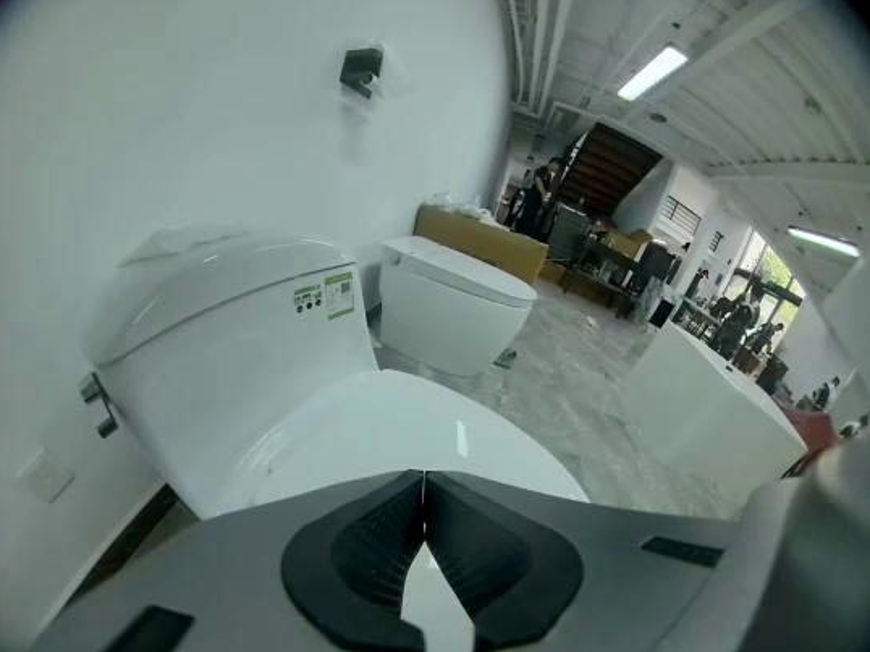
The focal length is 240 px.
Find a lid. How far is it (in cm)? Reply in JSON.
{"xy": [414, 254], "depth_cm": 97.1}
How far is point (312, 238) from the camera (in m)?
0.313
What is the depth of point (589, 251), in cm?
321.8
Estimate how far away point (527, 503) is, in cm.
7.0
